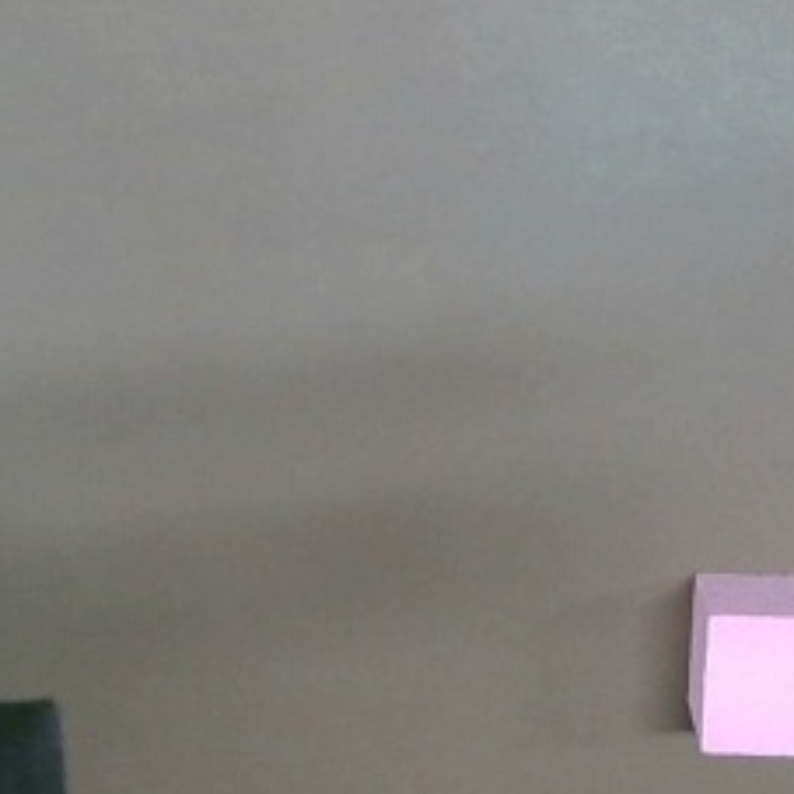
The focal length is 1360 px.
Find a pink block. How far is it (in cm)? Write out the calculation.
Location: (764, 631)
Opposite edges: (766, 578), (766, 753)
Size in the image = 753 - 578 = 175 px
True size ≈ 7.5 cm
Depth = focal length * true size / size in the image = 1360 * 7.5 / 175 = 58.3 cm
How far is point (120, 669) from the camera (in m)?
0.643
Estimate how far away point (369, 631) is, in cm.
64.3
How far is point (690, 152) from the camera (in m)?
0.633
